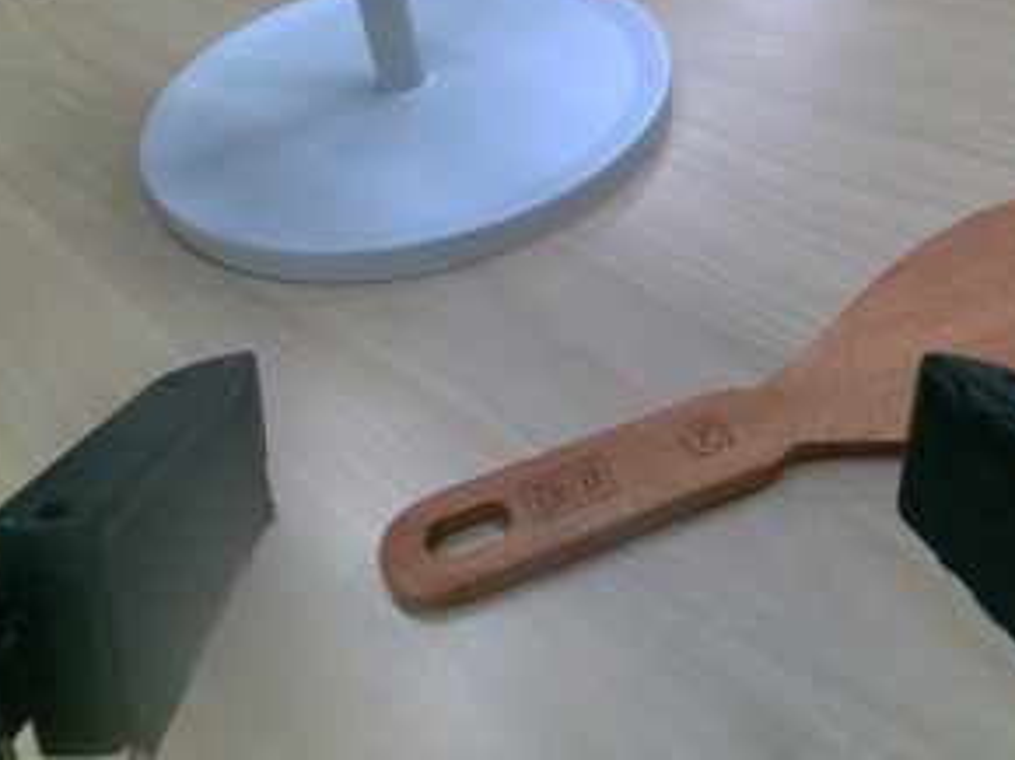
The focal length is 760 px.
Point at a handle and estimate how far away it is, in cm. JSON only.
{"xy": [593, 492], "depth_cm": 16.7}
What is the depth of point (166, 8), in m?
0.404
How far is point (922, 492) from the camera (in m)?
0.093
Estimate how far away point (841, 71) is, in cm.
28.3
